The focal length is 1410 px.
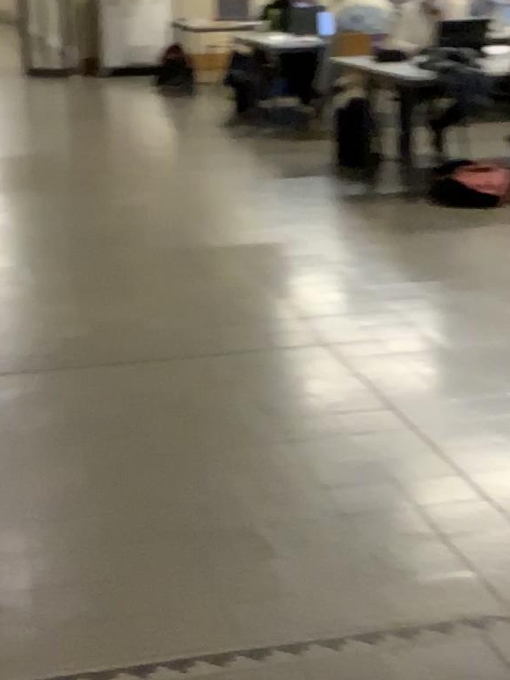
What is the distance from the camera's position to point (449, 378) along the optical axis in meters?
4.74

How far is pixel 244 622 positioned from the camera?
308cm

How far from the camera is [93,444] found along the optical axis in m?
4.16

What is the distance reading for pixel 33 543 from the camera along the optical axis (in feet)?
11.5

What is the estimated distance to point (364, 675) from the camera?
2848 mm

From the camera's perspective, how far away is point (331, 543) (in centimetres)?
348

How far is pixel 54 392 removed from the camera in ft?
15.2

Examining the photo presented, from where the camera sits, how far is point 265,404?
4.51 m
